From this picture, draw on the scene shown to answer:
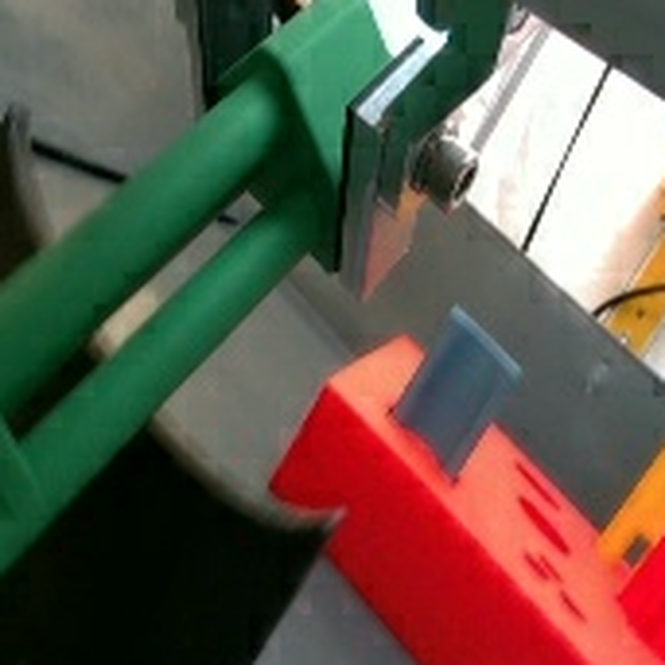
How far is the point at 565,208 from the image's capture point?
623mm

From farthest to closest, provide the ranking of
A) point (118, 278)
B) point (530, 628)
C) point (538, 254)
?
point (538, 254), point (530, 628), point (118, 278)

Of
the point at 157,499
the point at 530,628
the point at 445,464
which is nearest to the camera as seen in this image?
the point at 157,499

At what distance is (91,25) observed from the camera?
0.42 m

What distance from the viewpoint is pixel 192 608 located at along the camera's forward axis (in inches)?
5.09

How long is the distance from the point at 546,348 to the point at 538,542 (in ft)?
0.74

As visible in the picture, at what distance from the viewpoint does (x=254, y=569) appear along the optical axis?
0.12 meters

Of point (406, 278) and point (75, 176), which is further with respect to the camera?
point (406, 278)

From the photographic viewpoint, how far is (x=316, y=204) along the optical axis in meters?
0.13

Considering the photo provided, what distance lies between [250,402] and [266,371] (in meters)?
0.05

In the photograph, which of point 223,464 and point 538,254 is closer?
point 223,464

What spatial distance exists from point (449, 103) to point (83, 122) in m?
0.36

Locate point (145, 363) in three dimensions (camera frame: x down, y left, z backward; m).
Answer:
(0.004, 0.035, -0.111)

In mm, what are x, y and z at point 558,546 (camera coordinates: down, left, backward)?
(94, -132, -374)

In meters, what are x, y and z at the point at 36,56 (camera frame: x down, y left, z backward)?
(-0.135, 0.192, -0.371)

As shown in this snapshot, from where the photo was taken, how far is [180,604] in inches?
5.13

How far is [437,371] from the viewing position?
12.02 inches

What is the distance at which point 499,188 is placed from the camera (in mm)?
644

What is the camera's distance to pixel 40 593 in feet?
0.47

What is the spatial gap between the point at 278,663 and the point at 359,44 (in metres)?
0.16

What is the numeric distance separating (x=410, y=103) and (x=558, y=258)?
21.70 inches

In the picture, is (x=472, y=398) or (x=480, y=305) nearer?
(x=472, y=398)

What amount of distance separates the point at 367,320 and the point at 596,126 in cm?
27.9
